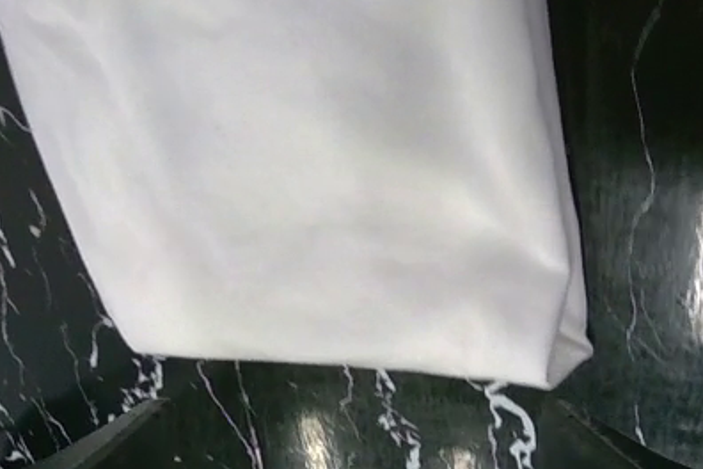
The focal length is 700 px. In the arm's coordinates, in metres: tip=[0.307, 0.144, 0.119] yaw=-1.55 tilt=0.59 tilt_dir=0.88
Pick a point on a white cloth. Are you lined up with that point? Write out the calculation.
White cloth: pixel (290, 91)
Going straight down, the gripper lands at: (490, 258)
Offset right in the image ≈ -0.065 m
Offset up in the image ≈ 0.049 m
Image right, in the arm's axes = (cos(yaw), sin(yaw)) = (cos(-1.55), sin(-1.55)) = (0.021, -1.000)
Image up, in the arm's axes = (-sin(yaw), cos(yaw)) = (1.000, 0.021)
Move = offset right × image right + offset up × image up = -0.065 × (0.021, -1.000) + 0.049 × (1.000, 0.021) = (0.048, 0.066) m
Goal = tip + move = (0.307, 0.144) + (0.048, 0.066) = (0.355, 0.210) m
Length of the move = √(0.048² + 0.066²) = 0.082 m
Lined up (within 0.02 m)? 0.082 ≥ 0.02, so no
